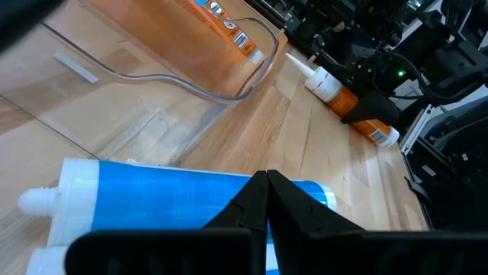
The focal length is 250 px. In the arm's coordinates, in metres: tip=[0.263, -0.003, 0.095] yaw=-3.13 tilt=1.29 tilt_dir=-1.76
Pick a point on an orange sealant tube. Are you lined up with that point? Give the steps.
Orange sealant tube: pixel (334, 94)
Spot straight below the gripper: (171, 268)
Offset right in the picture ≈ 0.237 m
Offset up in the picture ≈ 0.378 m
Picture right, in the arm's axes = (cos(yaw), sin(yaw)) = (cos(-3.13), sin(-3.13)) = (-1.000, -0.012)
Picture up, in the arm's axes = (-sin(yaw), cos(yaw)) = (0.012, -1.000)
Move = offset right × picture right + offset up × picture up = 0.237 × (-1.000, -0.012) + 0.378 × (0.012, -1.000) = (-0.232, -0.381) m
Goal = tip + move = (0.263, -0.003) + (-0.232, -0.381) = (0.031, -0.384) m
Length of the move = √((-0.232)² + (-0.381)²) = 0.446 m
Lined up (within 0.02 m)? 0.446 ≥ 0.02, so no
